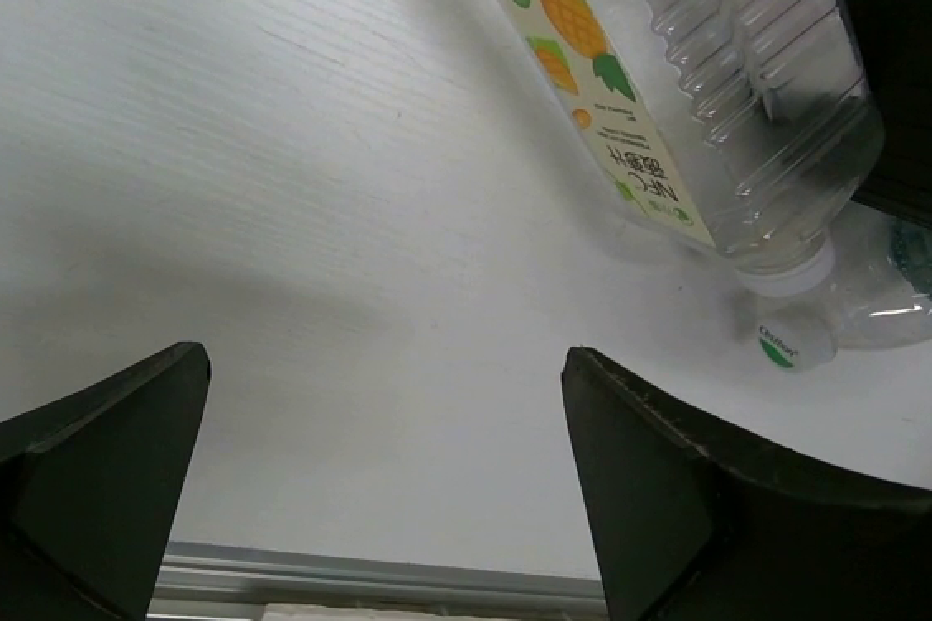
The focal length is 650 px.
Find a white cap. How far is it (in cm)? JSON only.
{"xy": [794, 337], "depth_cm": 31.5}
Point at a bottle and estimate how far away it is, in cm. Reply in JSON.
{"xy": [676, 9], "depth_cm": 18.8}
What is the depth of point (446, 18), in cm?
24.3
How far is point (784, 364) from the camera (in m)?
0.326
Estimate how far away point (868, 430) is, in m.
0.431
